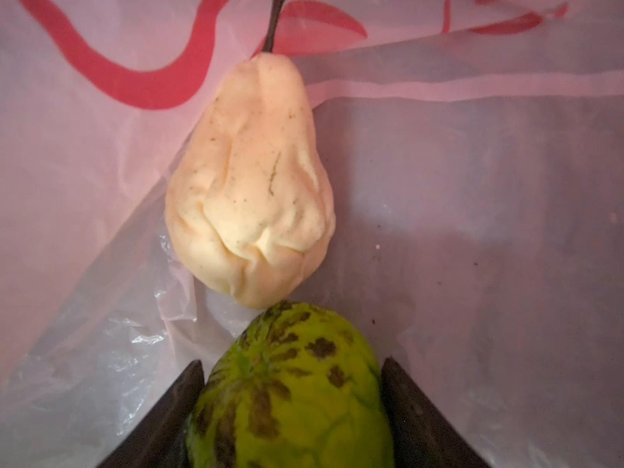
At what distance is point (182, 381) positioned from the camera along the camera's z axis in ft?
0.260

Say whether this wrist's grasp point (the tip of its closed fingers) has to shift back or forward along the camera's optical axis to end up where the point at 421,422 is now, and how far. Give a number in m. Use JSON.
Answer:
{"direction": "back", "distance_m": 0.024}

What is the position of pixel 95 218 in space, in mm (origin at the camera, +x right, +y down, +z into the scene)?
(-144, -10, 162)

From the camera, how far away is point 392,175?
0.420ft

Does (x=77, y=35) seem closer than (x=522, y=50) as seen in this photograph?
No

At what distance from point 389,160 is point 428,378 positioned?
92 mm

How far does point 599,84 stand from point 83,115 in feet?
0.936

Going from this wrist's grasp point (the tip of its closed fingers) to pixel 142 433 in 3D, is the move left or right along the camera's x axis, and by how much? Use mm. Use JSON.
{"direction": "left", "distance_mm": 31}

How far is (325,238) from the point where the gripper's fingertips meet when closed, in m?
0.050

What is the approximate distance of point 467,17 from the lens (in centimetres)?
12.8

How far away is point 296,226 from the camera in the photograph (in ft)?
0.301

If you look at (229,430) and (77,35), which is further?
(77,35)

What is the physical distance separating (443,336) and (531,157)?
0.079 meters

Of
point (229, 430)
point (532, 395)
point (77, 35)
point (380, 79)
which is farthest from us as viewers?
point (77, 35)

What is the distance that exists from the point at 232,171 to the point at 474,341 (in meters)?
0.116

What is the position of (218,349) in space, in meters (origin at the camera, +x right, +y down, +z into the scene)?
(-0.050, 0.057, 0.137)

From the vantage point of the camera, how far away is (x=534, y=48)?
12.1cm

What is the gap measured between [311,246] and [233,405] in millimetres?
53

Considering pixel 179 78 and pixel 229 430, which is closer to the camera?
pixel 229 430

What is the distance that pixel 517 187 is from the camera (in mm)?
118

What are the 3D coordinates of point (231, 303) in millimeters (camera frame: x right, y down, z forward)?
(-43, 35, 138)

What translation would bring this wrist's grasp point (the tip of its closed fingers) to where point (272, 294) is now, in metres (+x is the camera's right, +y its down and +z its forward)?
(-0.005, -0.027, 0.002)

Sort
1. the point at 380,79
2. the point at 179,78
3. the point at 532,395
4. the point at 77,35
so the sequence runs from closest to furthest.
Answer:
the point at 532,395, the point at 380,79, the point at 179,78, the point at 77,35

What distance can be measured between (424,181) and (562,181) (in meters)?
0.051

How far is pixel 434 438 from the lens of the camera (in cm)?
6.6

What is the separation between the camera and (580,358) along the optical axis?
110mm

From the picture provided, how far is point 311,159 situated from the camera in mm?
92
